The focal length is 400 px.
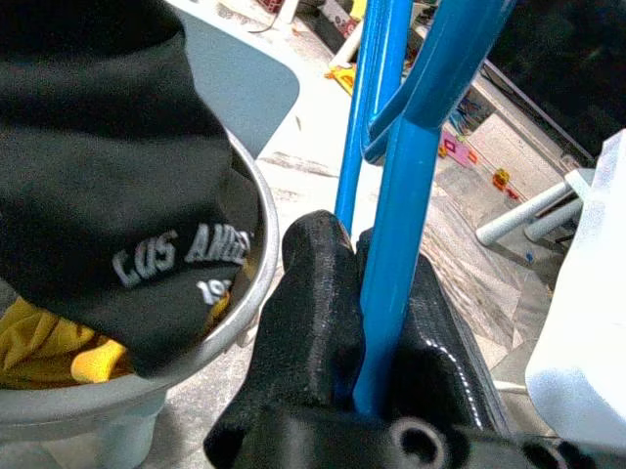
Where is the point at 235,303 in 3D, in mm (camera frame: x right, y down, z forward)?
(-53, 48, 274)

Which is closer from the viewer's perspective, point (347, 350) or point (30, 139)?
point (347, 350)

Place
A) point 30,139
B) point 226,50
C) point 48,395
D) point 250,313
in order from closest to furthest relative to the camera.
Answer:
point 30,139
point 48,395
point 250,313
point 226,50

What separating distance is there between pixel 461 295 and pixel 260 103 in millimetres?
1170

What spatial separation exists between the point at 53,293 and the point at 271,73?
0.330 metres

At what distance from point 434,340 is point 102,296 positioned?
16.6 centimetres

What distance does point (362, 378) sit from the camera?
63mm

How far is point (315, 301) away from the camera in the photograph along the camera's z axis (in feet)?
0.209

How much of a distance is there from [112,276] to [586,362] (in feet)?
0.951

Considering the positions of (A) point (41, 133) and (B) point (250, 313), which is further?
(B) point (250, 313)

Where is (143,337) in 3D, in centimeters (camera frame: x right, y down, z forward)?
(-8.0, 5.0, 18.9)

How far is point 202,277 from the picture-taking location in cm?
22.0

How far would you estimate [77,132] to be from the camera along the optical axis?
0.160 meters

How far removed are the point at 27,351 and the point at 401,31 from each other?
0.222 m

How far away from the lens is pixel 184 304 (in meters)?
0.206

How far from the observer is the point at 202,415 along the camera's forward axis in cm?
76.3

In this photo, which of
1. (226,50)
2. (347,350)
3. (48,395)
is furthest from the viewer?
(226,50)

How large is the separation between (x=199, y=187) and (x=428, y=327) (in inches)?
6.65

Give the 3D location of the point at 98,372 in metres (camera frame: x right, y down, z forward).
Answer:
(-0.111, 0.073, 0.207)

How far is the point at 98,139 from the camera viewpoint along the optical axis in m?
0.166

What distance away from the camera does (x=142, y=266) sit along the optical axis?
19.2 centimetres

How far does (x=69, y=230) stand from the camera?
0.158m
